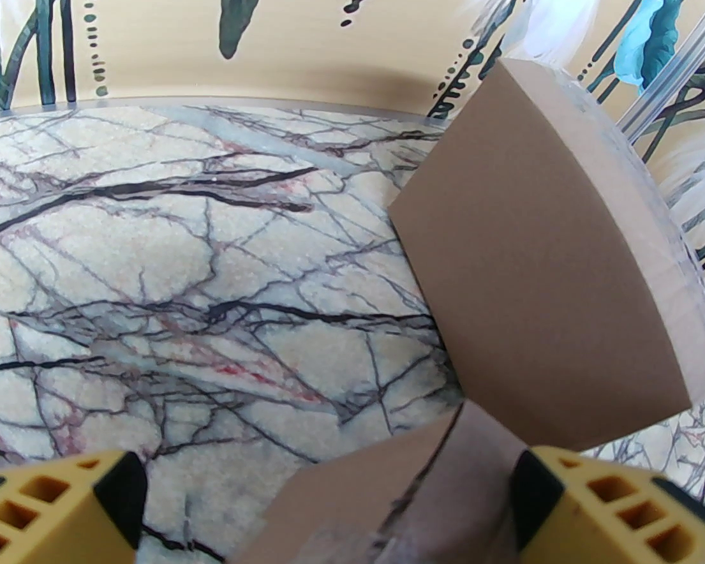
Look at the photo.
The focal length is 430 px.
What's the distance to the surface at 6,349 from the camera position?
I'd estimate 0.190 m.
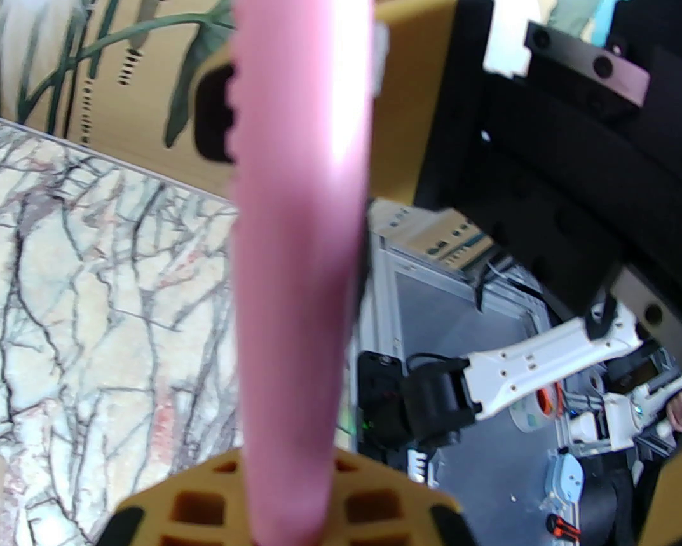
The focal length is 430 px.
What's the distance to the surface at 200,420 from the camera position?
I'd estimate 0.379 m.
